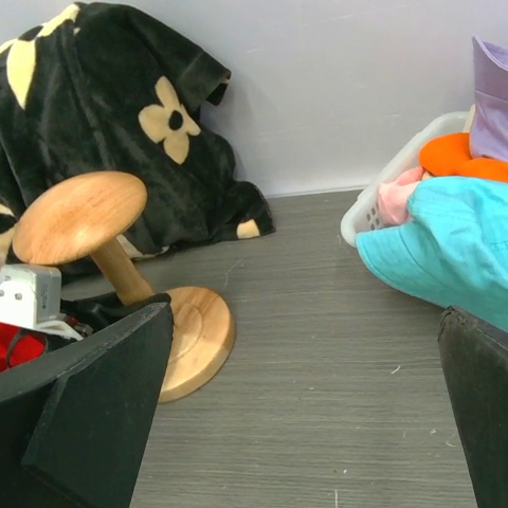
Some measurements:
If only the right half of the picture were kept, would the teal hat be cropped out?

No.

In the camera image, with column numbers increasing rightward, does the teal hat have a smaller or larger column number than the gripper?

Larger.

